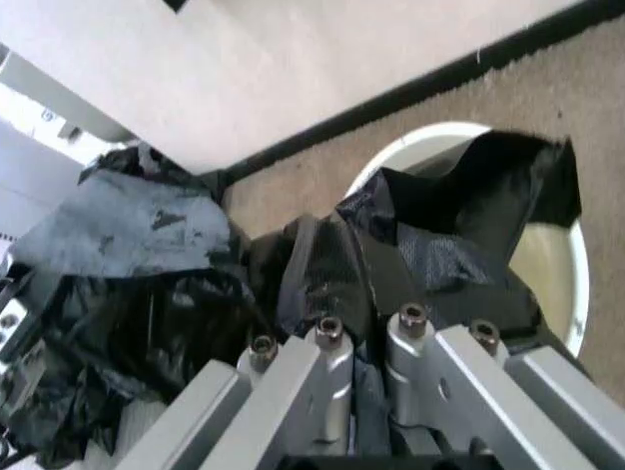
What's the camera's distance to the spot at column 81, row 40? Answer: Depth: 61.9 centimetres.
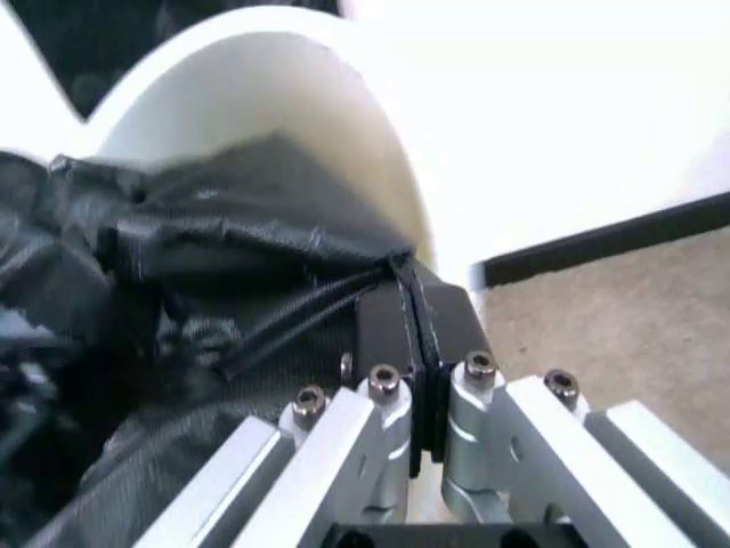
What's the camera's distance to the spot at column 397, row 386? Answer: Depth: 8.5 centimetres.
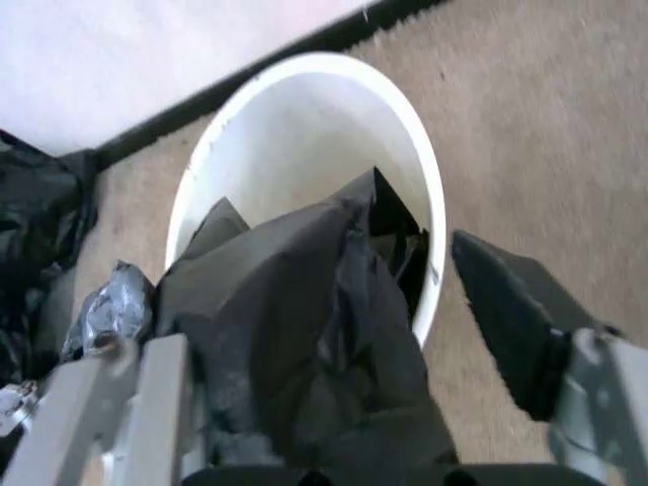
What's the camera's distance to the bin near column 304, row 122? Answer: Depth: 36.2 centimetres.
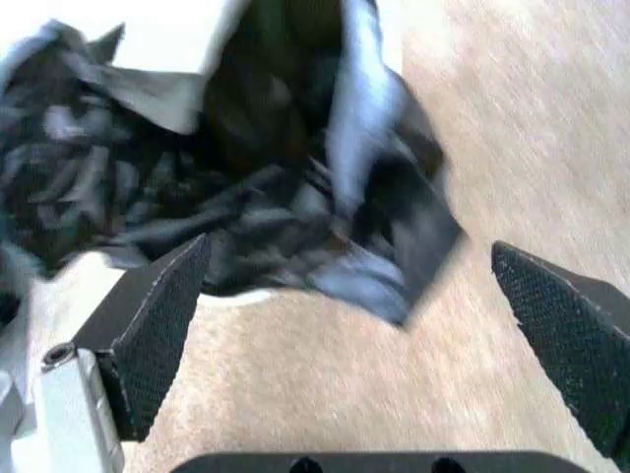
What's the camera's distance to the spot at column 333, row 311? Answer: Depth: 48.0 centimetres.
